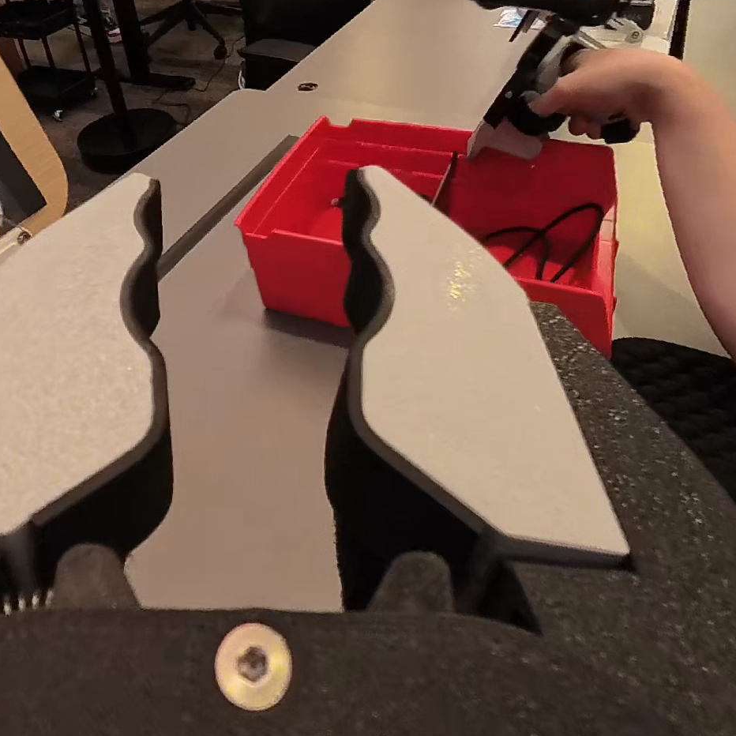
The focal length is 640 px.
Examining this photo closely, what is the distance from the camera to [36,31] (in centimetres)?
207.2

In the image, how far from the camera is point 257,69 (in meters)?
1.386

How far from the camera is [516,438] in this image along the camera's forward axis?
8.0cm

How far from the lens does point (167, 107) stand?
2403mm

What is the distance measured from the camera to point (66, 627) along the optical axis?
0.054 m

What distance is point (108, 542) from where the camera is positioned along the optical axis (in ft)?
0.240

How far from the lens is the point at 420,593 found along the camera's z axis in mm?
65

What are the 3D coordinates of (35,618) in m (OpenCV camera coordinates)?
(-0.028, 0.020, 0.054)

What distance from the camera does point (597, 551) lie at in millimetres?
72

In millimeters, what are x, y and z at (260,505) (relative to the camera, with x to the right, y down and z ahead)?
(-79, 88, 462)

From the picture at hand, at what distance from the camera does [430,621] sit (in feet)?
0.197
